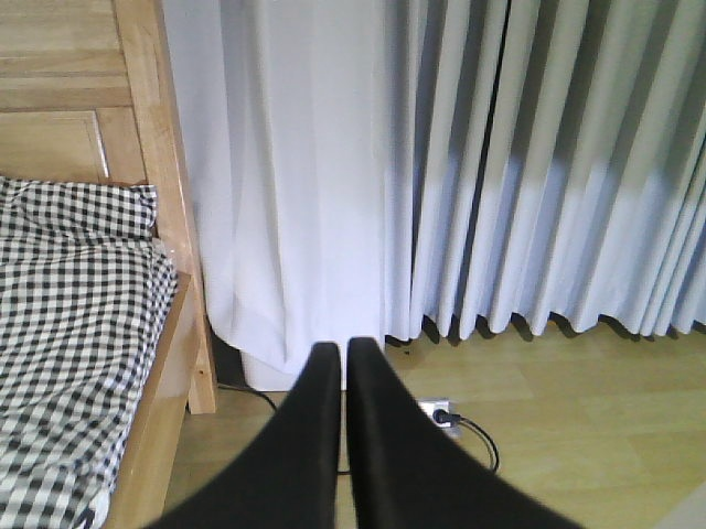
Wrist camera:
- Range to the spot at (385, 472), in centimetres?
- 7.0 centimetres
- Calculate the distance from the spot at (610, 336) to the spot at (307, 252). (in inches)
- 39.0 inches
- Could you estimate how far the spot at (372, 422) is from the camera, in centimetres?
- 8.5 centimetres
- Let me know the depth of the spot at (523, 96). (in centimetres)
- 127.0 centimetres
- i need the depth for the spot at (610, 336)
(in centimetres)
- 160.5 centimetres
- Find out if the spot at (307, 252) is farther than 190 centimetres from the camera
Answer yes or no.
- no
